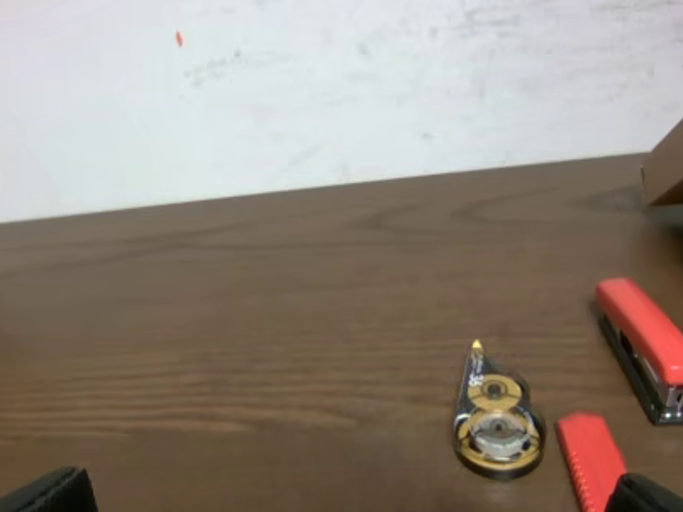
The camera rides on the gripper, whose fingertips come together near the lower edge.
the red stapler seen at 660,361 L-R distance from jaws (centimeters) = right by 15.5
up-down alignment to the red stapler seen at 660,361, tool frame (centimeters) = down by 7.1
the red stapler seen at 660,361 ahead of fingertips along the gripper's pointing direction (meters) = 0.159
